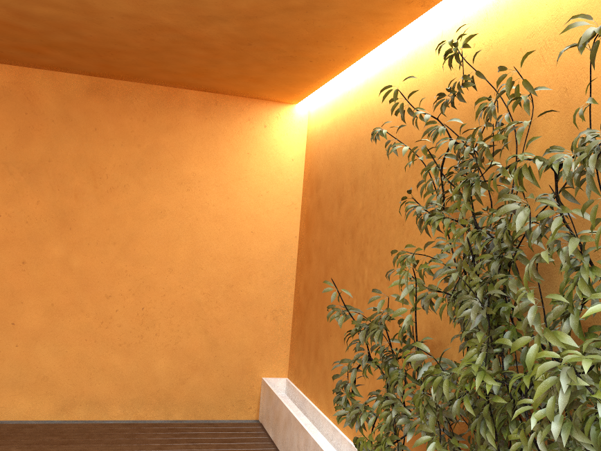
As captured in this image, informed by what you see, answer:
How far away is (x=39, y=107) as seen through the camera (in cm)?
524

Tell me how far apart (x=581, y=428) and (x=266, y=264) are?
4226 mm

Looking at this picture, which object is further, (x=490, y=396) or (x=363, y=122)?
(x=363, y=122)

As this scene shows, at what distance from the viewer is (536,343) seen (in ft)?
5.69

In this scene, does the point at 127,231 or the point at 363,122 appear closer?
the point at 363,122

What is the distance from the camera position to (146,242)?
5.48 metres

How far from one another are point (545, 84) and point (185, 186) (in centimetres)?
371

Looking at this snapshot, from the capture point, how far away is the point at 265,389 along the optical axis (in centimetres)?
559

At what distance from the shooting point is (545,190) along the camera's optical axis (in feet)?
7.92

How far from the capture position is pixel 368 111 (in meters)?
4.34

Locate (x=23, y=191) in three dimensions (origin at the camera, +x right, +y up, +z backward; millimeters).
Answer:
(-2355, 288, -5208)

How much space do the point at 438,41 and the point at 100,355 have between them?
387 centimetres

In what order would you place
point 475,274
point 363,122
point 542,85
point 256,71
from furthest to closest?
point 256,71 > point 363,122 > point 542,85 > point 475,274

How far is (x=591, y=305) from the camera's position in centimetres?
191

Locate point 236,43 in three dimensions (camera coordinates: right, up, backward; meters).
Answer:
(-0.43, 1.21, -4.11)

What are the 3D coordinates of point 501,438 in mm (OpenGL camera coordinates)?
(672, -710, -2042)

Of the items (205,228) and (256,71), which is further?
(205,228)

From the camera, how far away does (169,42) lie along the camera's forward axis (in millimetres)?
4194

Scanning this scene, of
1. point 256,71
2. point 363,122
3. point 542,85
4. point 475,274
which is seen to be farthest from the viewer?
point 256,71

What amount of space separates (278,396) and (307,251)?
1286mm

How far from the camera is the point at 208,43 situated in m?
4.15

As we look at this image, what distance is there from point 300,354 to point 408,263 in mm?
2886

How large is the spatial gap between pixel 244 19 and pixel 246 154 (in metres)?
2.18
